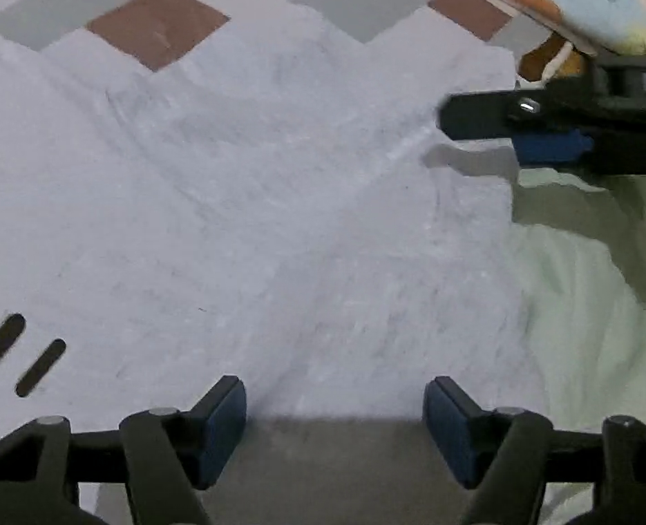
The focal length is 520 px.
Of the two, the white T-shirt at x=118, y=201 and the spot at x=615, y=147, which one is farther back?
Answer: the white T-shirt at x=118, y=201
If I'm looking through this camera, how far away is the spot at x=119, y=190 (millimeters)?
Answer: around 221 millimeters
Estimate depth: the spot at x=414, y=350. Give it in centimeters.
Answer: around 20.0 centimeters
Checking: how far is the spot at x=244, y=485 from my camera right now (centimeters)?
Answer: around 16.9 centimeters
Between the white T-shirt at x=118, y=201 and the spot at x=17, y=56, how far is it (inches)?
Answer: around 5.0 inches
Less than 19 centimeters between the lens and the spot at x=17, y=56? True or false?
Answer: false
